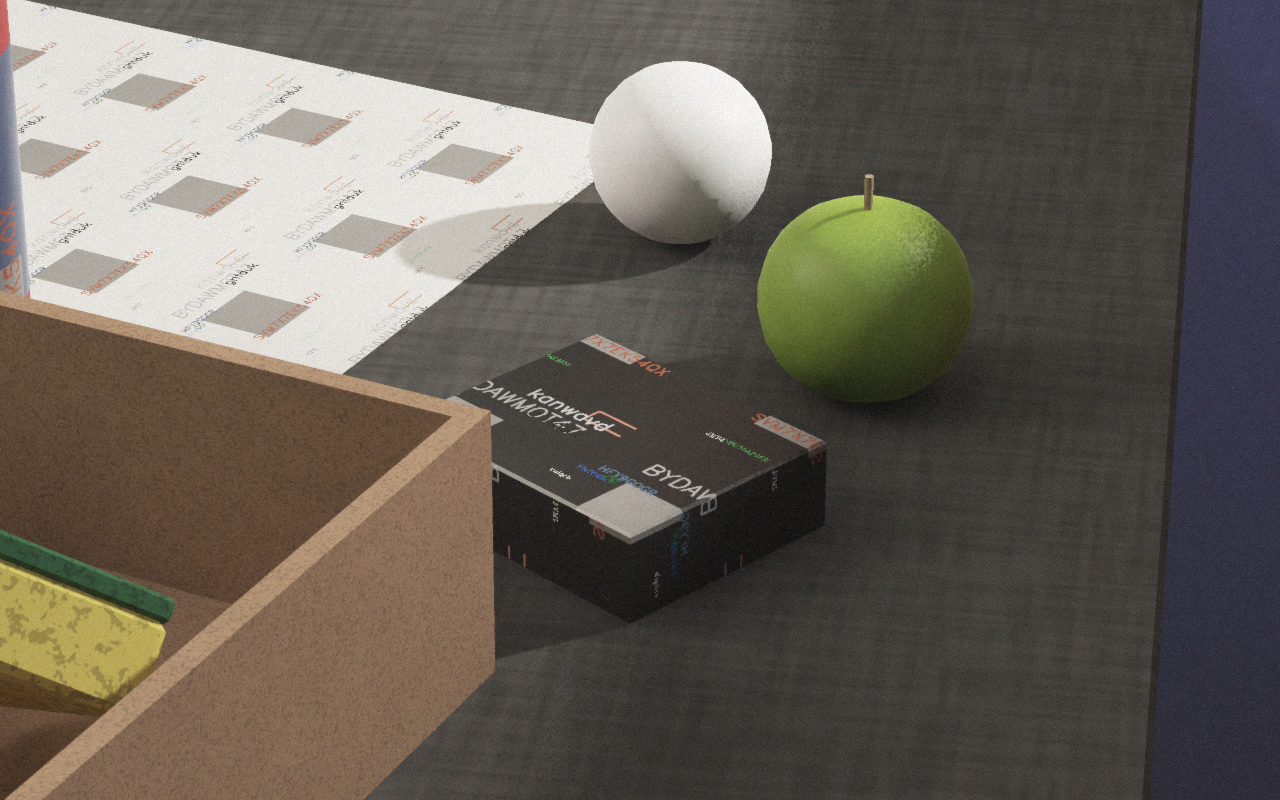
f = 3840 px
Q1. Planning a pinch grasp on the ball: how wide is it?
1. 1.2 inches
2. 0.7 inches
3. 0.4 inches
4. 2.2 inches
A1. 4.

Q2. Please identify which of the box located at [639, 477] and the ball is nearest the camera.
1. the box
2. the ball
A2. 1.

